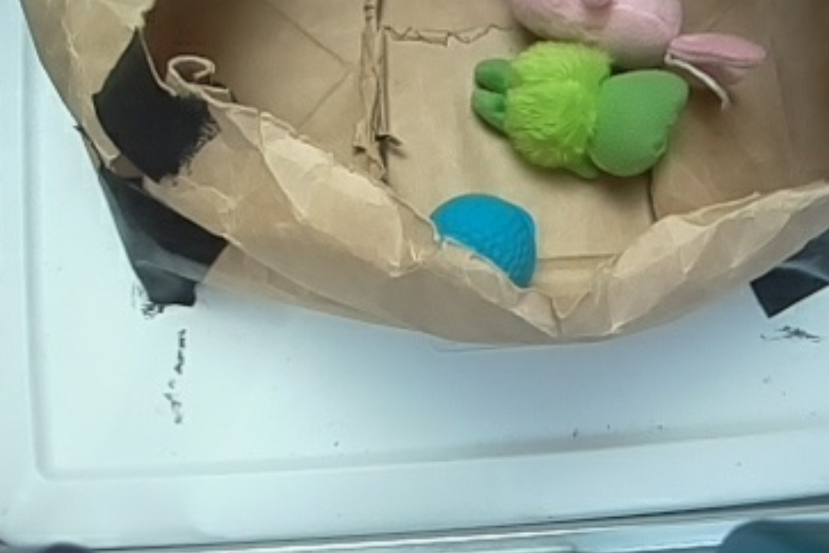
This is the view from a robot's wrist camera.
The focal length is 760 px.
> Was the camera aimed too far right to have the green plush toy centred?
No
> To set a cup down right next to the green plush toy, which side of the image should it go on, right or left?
Right
